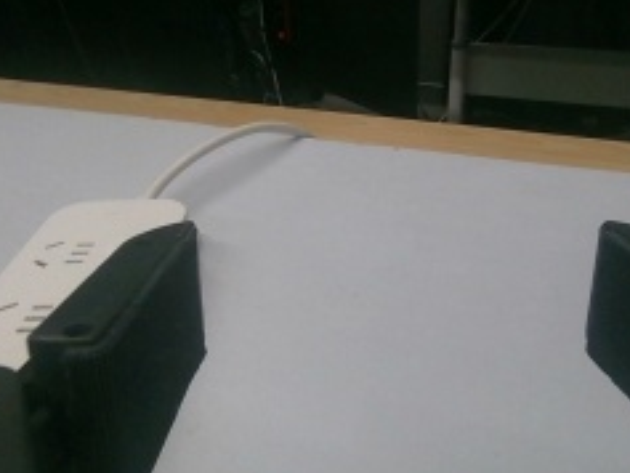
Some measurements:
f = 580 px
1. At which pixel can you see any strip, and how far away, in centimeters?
(17, 293), 23.2 cm
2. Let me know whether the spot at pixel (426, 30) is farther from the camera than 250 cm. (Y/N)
N
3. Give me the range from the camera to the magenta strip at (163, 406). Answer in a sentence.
I don't see the magenta strip anywhere in the frame.
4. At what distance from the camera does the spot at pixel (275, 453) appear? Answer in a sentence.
The spot at pixel (275, 453) sits about 20.3 cm away.
